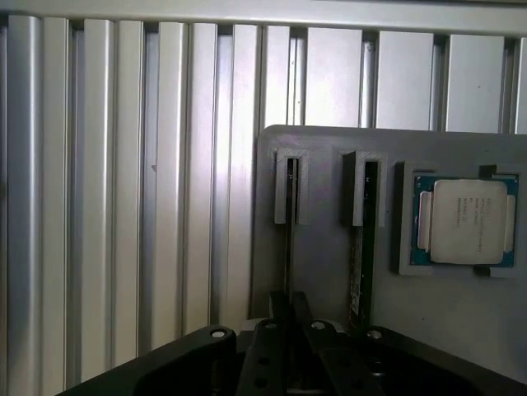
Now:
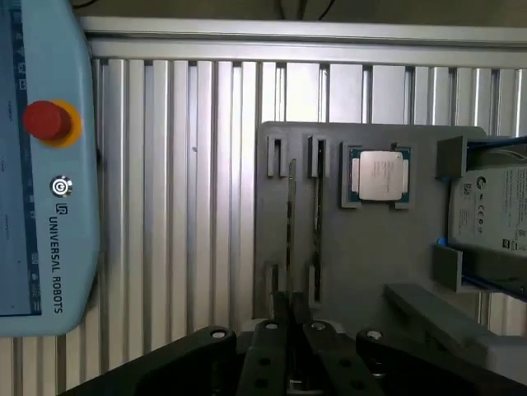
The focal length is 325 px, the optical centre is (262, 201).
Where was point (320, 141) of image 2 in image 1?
[369, 163]
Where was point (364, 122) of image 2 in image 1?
[432, 128]
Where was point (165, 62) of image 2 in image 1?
[106, 23]
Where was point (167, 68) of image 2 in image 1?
[108, 33]
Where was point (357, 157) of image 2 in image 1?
[429, 189]
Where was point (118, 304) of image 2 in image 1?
out of view
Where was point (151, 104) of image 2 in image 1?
[83, 92]
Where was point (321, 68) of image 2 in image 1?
[364, 38]
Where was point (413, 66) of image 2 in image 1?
[518, 37]
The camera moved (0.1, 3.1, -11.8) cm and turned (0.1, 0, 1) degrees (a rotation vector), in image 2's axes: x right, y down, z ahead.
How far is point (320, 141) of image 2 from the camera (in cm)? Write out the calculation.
Same point in image 1: (369, 163)
Lens distortion: small
Corrected for the turn = (369, 163) rotated by (-0.1, 0, -1) degrees = (368, 162)
Disparity in x = 368 − 320 = 48 px
Pixels from centre = 368 − 262 = 106 px
Depth = (focal length × move right − pixels from centre × move ahead) ÷ disparity = (325 × 0.1 − 106 × (-11.8)) ÷ 48 = (32.5 − (-1250.8)) ÷ 48 = 1283.3 ÷ 48 = 26.7 cm
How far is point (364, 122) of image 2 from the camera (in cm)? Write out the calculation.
Same point in image 1: (432, 128)
Lens distortion: small
Corrected for the turn = (432, 128) rotated by (-0.1, 0, -1) degrees = (431, 126)
Disparity in x = 431 − 364 = 67 px
Pixels from centre = 431 − 262 = 169 px
Depth = (focal length × move right − pixels from centre × move ahead) ÷ disparity = (325 × 0.1 − 169 × (-11.8)) ÷ 67 = (32.5 − (-1994.2)) ÷ 67 = 2026.7 ÷ 67 = 30.2 cm
